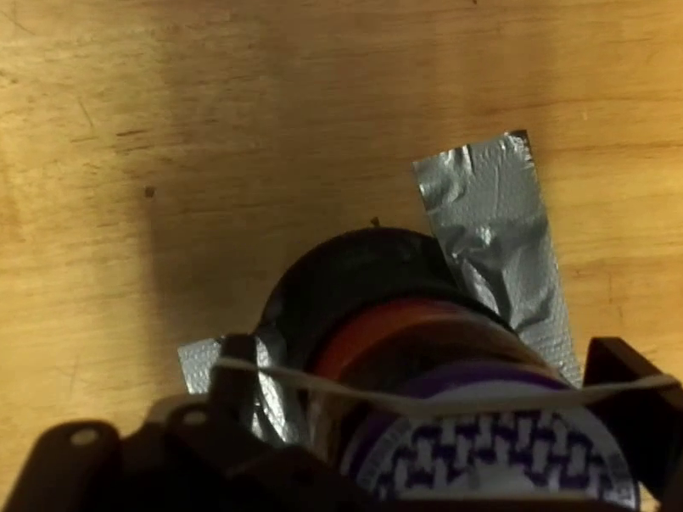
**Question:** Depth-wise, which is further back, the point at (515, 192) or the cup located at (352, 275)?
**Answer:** the point at (515, 192)

